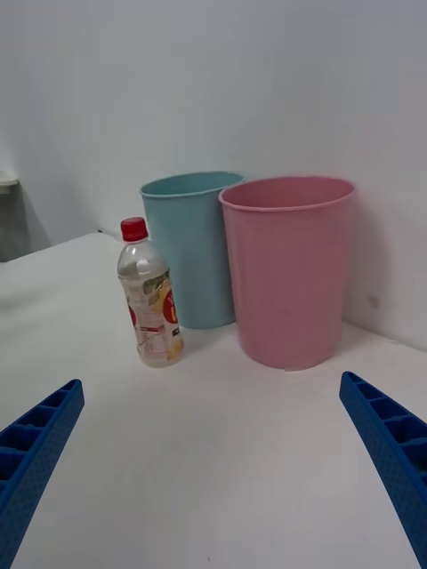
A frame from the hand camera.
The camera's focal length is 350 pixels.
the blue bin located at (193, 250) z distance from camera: 50.5 centimetres
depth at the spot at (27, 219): 171.9 centimetres
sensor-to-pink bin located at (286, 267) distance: 39.8 centimetres
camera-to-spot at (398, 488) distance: 9.3 centimetres
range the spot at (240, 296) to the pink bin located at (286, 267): 8.8 centimetres
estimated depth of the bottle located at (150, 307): 45.3 centimetres
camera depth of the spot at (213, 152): 61.3 centimetres
